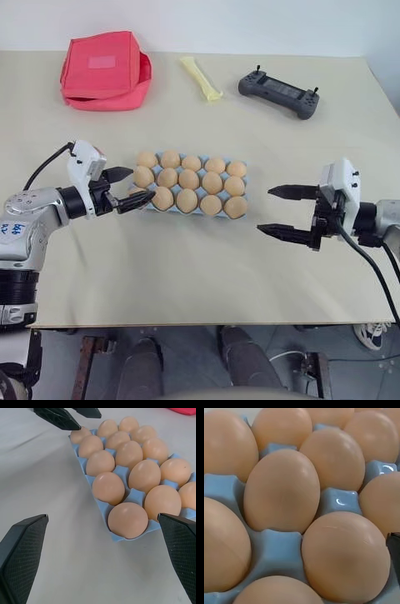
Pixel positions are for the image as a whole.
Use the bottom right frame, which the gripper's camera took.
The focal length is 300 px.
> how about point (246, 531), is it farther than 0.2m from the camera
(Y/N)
N
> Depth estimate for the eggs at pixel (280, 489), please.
Approximately 0.136m.
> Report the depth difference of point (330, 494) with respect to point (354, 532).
Roughly 0.031m farther from the camera.
